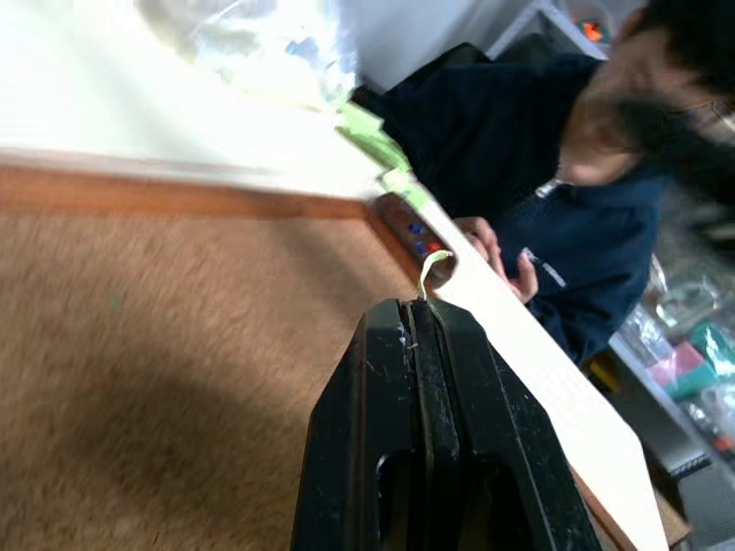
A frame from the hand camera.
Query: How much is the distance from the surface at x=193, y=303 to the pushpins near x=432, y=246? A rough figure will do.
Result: Around 28 centimetres.
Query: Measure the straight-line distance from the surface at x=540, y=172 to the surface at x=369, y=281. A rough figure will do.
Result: Around 62 centimetres.
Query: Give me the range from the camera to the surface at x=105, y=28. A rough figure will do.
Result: Around 26 centimetres.
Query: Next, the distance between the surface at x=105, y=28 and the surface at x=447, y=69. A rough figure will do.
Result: Around 66 centimetres.
